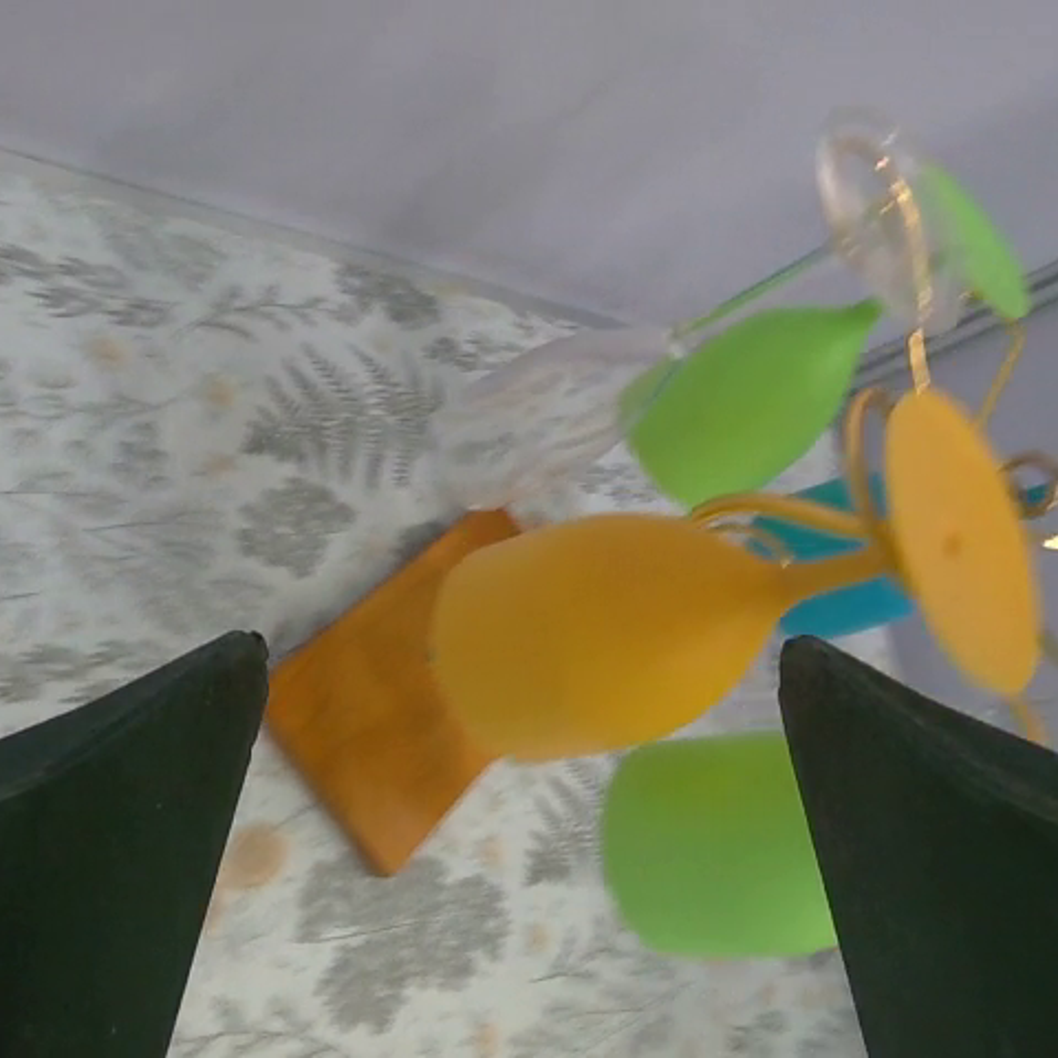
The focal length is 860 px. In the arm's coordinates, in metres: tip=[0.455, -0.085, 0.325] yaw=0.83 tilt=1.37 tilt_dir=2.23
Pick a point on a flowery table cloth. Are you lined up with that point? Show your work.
Flowery table cloth: at (128, 430)
Going straight down, the gripper lands at: (42, 810)
Error right in the picture ~ -0.001 m
Error up in the picture ~ 0.186 m
Picture right, in the arm's axes = (cos(yaw), sin(yaw)) = (cos(0.83), sin(0.83)) = (0.675, 0.738)
Picture up, in the arm's axes = (-sin(yaw), cos(yaw)) = (-0.738, 0.675)
Move = error right * picture right + error up * picture up = -0.001 * (0.675, 0.738) + 0.186 * (-0.738, 0.675) = (-0.138, 0.125) m
New position = tip + move = (0.455, -0.085) + (-0.138, 0.125) = (0.317, 0.040) m
Length of the move = sqrt((-0.138)**2 + 0.125**2) = 0.186 m
Lined up (within 0.02 m)? 0.186 >= 0.02, so no
